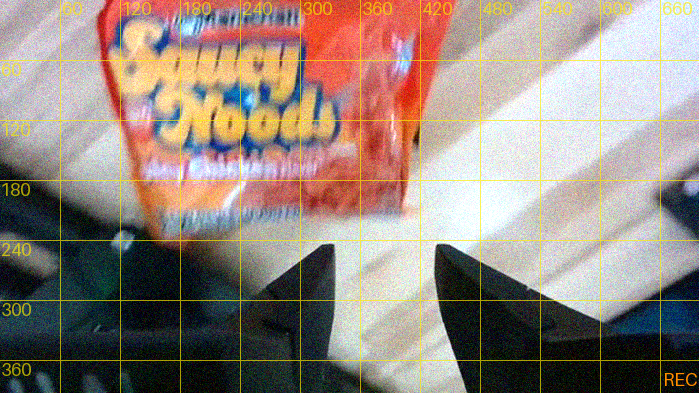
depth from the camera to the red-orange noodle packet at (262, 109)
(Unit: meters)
0.143 m
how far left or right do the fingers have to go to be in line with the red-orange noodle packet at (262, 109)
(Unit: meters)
Left 0.047 m
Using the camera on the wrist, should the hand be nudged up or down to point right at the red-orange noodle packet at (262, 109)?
Up
